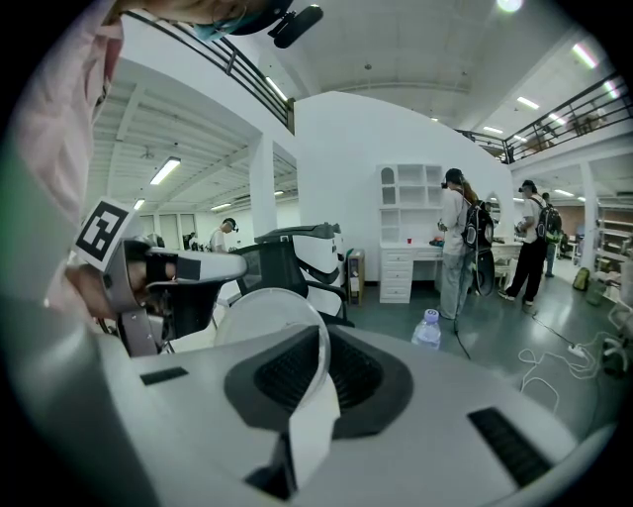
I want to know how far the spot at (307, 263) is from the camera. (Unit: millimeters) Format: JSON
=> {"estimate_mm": 1146}
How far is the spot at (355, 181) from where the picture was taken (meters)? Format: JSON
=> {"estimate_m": 2.149}
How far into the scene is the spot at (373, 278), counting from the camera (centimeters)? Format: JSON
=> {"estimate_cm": 236.9}
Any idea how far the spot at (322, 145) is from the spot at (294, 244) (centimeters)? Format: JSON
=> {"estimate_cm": 201.7}
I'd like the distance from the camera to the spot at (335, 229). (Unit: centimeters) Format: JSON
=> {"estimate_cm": 195.8}
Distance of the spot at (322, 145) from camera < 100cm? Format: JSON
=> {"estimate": false}
